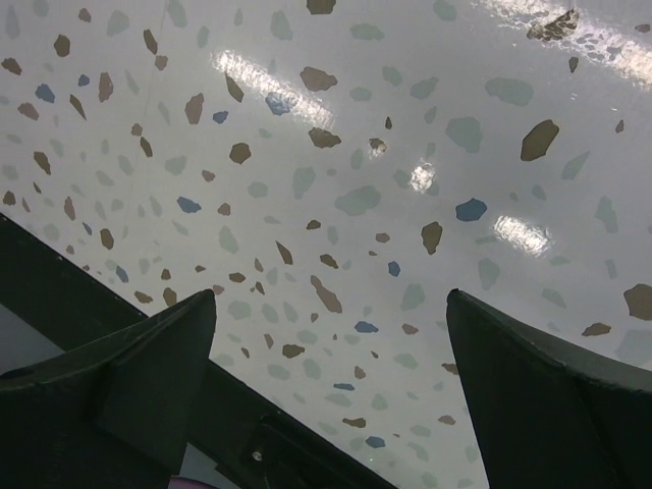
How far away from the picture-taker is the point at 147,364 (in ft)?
0.312

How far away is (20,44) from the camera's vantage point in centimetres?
27.7

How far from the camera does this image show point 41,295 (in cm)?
38.5

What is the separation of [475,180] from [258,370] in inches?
8.65

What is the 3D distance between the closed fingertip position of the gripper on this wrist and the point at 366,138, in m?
0.105

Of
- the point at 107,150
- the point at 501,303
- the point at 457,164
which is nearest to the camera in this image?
the point at 457,164

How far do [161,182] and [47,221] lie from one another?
144 millimetres

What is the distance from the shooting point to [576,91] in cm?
17.5

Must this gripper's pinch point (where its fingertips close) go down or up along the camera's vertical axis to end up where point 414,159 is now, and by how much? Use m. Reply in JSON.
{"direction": "up", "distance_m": 0.066}

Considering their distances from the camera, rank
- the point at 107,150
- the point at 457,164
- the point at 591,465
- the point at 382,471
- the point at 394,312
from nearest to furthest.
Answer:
1. the point at 591,465
2. the point at 457,164
3. the point at 394,312
4. the point at 107,150
5. the point at 382,471

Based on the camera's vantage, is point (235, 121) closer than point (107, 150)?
Yes

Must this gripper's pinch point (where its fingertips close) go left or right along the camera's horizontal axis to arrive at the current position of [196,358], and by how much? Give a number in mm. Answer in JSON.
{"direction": "left", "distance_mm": 43}

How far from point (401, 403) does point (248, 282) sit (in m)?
0.138

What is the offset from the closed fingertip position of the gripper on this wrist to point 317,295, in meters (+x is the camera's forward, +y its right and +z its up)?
(0.120, -0.010, -0.012)

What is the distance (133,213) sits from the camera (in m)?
0.301

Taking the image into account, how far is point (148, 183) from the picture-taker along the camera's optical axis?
0.285m

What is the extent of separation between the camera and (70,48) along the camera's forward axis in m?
0.263

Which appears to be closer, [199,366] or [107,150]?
[199,366]

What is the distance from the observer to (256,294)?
0.289 meters

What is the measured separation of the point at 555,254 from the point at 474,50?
0.355 ft

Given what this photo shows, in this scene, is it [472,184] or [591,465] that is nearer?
[591,465]

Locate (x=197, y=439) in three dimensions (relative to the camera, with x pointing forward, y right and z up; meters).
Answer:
(0.377, -0.130, -0.179)

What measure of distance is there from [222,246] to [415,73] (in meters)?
0.169

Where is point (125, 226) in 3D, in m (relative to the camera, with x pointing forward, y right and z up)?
(0.310, -0.162, 0.019)

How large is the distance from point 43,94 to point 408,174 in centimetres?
27.1

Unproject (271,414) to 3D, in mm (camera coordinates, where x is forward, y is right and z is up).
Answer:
(332, -52, -136)

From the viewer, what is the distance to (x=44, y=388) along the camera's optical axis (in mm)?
62
